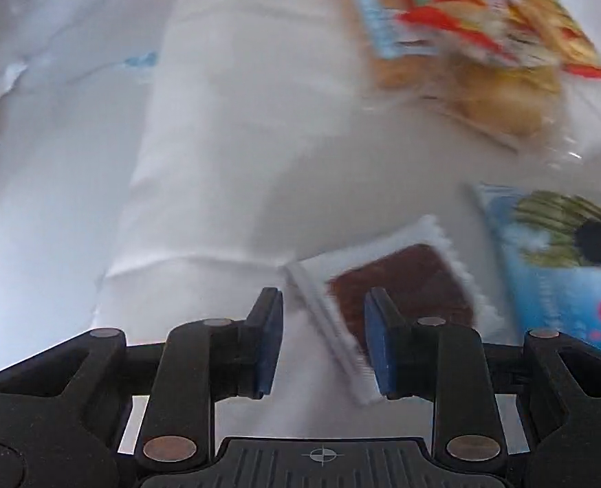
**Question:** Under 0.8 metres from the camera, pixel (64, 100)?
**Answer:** Yep

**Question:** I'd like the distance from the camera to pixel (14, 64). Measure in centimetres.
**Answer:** Approximately 37.3 centimetres

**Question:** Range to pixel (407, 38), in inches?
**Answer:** Approximately 9.8 inches

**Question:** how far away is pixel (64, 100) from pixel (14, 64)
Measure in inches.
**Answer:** Approximately 2.6 inches

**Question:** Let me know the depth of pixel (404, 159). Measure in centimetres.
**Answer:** Approximately 24.4 centimetres

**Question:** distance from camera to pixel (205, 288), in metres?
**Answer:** Approximately 0.190 metres

